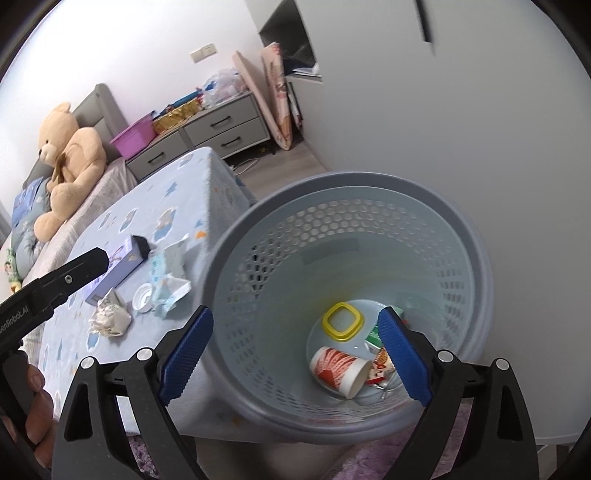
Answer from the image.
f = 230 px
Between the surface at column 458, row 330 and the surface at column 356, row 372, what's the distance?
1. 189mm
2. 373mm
1
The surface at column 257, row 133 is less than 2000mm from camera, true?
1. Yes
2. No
1
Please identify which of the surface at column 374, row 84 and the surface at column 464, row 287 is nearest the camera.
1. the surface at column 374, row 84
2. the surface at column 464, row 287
2
